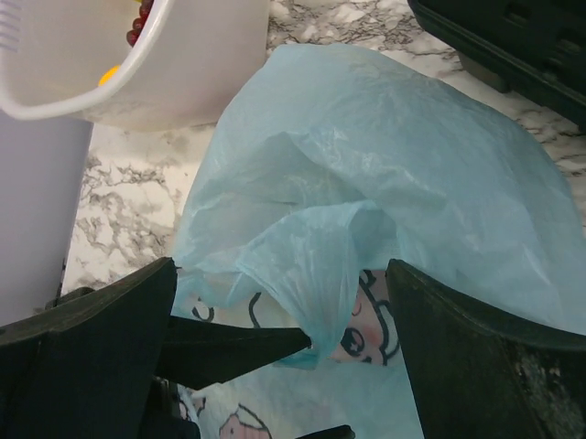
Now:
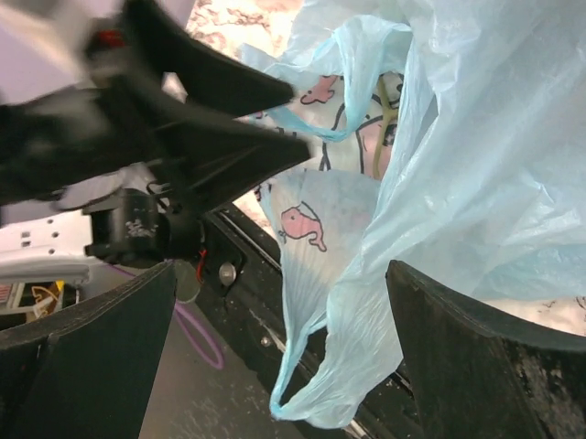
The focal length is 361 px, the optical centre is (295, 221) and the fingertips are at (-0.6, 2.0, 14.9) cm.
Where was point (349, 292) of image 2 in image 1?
out of view
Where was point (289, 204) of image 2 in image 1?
[227, 412]
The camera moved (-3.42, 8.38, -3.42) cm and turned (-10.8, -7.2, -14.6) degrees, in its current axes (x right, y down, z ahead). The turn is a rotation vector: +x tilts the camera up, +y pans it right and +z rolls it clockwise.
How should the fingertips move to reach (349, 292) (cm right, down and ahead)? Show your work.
In image 1: out of view, so can't triangulate
Estimated depth: about 23.0 cm
Right of the camera = (x - centre x) * depth / focal length = (349 - 295) * 23.0 / 361 = 3.4 cm
Down from the camera = (y - centre y) * depth / focal length = (292 - 221) * 23.0 / 361 = 4.5 cm
Offset = (right, down, depth) - fingertips = (3.4, 4.5, 23.0) - (-0.6, 2.0, 14.9) = (4.0, 2.5, 8.1) cm
Is that point where the fingertips would close? no
